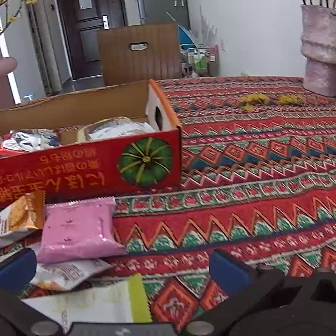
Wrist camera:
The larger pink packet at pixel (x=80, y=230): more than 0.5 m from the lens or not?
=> No
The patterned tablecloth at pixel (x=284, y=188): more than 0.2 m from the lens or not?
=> Yes
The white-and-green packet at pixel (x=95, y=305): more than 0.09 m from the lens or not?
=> Yes
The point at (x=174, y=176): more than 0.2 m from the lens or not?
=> Yes
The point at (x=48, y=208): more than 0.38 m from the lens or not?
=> No
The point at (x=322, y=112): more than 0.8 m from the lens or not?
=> No
